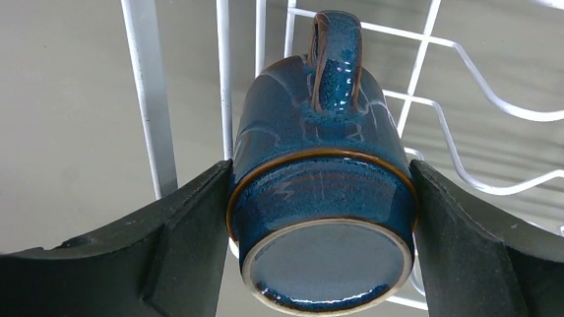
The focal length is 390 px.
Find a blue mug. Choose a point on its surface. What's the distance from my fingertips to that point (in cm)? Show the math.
Where the fingertips would meet: at (322, 171), depth ~ 14.9 cm
Blue mug: at (320, 170), depth ~ 10.8 cm
Forward = object depth - fingertip depth = 10.8 - 14.9 = -4.1 cm
Right of the fingertips ~ -0.1 cm
Down from the fingertips ~ -0.5 cm
Distance = sqrt(forward**2 + right**2 + down**2) = sqrt((-4.1)**2 + (-0.1)**2 + (-0.5)**2) = 4.1 cm
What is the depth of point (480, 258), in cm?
7.9
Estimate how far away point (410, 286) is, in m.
0.311
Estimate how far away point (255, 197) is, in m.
0.111
